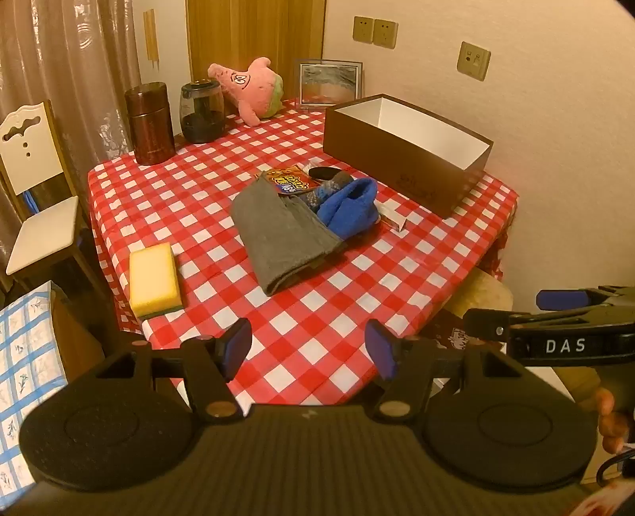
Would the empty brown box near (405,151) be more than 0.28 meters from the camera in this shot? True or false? True.
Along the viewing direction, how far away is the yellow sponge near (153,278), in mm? About 372 millimeters.
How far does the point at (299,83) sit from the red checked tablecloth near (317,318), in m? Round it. About 0.76 meters.
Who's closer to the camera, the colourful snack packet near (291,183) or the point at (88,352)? The colourful snack packet near (291,183).
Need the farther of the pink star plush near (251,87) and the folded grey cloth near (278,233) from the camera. The pink star plush.
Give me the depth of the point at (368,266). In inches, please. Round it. About 18 inches.
